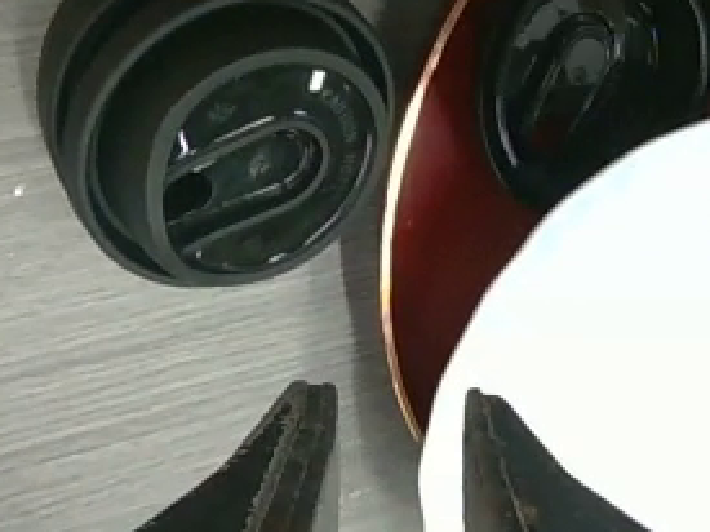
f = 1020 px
distance from camera to point <3, 19>?
[a] 44 cm
[b] 26 cm
Answer: b
Point <305, 130> or point <277, 481>: which one is farther away from the camera?
[a] point <277, 481>
[b] point <305, 130>
Answer: b
How far is point <210, 450> from where the picture was taken?
[a] 18 cm
[b] 33 cm
[c] 5 cm
[d] 10 cm
Answer: b
Would point <117, 445> be more than 20 cm from the camera in this shot?
[a] No
[b] Yes
Answer: b
Distance of point <187, 349> from camera < 25 cm?
[a] Yes
[b] No
Answer: b
